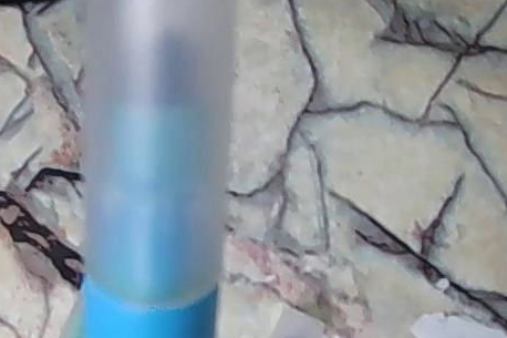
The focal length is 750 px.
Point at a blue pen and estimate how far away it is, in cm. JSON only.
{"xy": [161, 1], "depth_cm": 6.5}
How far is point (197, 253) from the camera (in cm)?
7.0
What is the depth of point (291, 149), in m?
0.27
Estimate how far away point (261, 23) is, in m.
0.30
